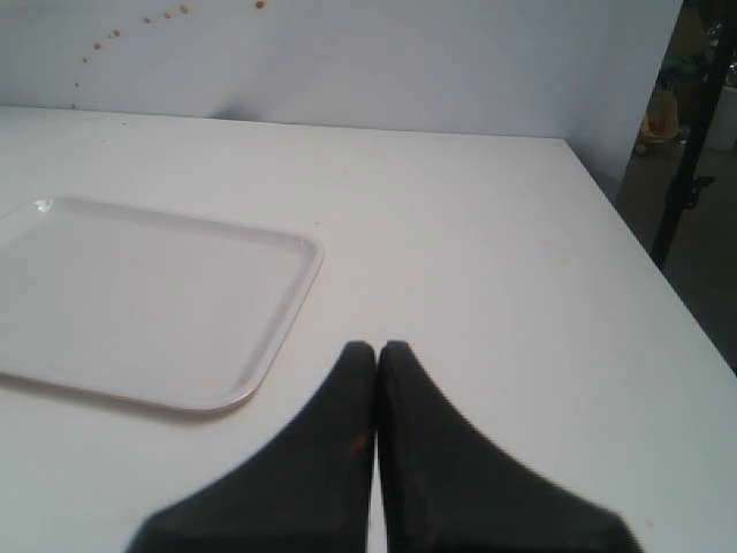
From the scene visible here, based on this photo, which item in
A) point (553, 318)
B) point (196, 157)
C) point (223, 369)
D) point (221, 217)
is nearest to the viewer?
point (223, 369)

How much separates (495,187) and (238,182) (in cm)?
26.4

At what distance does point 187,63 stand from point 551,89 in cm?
42.6

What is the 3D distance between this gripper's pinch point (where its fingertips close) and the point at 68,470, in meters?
0.240

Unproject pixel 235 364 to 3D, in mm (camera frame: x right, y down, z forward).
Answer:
(-83, 70, 357)

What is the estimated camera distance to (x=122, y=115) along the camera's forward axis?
0.690m

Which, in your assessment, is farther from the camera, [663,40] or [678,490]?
[663,40]

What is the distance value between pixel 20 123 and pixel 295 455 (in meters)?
0.717

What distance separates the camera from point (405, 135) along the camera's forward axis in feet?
2.298

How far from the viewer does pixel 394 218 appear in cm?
52.8

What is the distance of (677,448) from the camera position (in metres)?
0.327

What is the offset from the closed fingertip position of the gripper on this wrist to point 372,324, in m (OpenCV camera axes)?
(0.002, 0.017, 0.279)

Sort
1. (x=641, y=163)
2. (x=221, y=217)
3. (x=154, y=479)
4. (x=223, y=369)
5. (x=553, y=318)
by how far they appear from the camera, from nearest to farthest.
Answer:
1. (x=154, y=479)
2. (x=223, y=369)
3. (x=553, y=318)
4. (x=221, y=217)
5. (x=641, y=163)

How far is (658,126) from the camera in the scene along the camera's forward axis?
2.702m

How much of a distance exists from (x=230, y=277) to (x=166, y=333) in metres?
0.072

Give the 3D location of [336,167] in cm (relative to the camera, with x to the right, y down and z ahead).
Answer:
(-3.4, -9.1, 60.9)

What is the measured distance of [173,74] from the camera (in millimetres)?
670

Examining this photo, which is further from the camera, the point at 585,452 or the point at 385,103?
the point at 385,103

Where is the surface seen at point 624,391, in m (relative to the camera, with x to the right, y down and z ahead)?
(0.162, 0.088, 0.362)

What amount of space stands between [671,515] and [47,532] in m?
0.302

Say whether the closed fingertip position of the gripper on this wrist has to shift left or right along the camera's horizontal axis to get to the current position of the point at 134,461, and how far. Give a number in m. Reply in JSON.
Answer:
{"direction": "left", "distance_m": 0.122}

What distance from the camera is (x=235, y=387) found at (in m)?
0.341

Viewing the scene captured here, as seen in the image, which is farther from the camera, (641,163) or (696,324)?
(641,163)

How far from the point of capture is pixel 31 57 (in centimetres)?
66.0

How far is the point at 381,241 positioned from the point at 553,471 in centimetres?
24.1

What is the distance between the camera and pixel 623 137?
682 millimetres

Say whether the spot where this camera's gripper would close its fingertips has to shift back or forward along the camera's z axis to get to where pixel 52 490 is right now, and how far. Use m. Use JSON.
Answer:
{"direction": "forward", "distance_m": 0.159}
